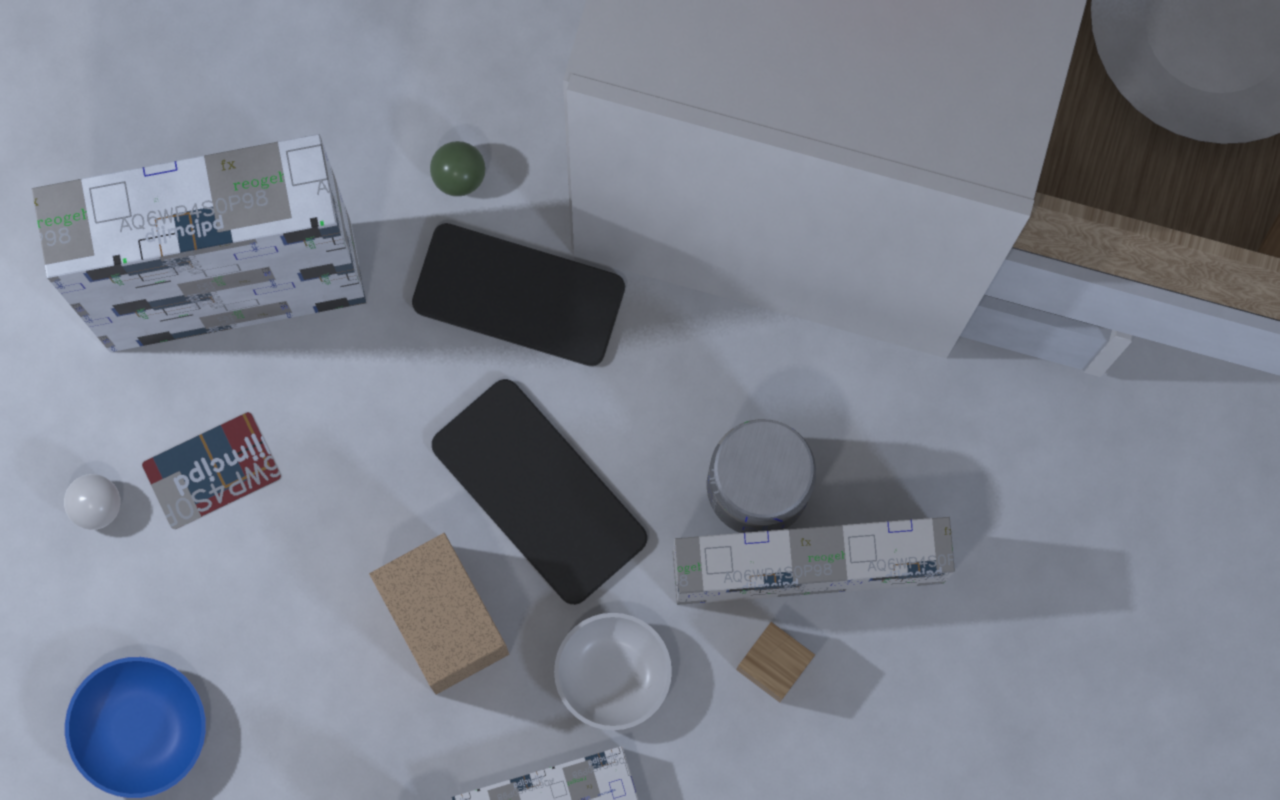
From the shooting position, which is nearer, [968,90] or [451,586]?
[968,90]

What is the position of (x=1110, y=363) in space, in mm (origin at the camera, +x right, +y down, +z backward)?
(328, -25, -2460)

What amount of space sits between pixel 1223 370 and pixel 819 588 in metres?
0.337

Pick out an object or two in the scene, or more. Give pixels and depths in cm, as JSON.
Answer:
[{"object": "cube", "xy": [775, 662], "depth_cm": 245.7}, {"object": "phone", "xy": [539, 491], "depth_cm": 250.5}]

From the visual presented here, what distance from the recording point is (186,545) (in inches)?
98.61

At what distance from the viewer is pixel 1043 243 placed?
2.164 meters

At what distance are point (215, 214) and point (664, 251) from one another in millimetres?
341

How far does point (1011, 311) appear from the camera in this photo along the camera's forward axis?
2.400 metres

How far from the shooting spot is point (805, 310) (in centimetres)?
249.9

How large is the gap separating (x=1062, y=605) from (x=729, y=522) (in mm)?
246

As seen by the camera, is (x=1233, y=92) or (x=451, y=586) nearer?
(x=1233, y=92)

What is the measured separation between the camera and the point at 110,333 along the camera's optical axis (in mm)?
2457

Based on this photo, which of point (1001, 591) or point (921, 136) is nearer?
point (921, 136)

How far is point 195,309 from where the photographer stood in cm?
243.2

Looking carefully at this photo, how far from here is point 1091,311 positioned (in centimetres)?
231.9

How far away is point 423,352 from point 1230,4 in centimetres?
64.7

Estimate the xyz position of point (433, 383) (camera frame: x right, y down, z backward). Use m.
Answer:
(-0.148, -0.012, -2.524)

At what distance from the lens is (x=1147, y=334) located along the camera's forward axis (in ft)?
7.682
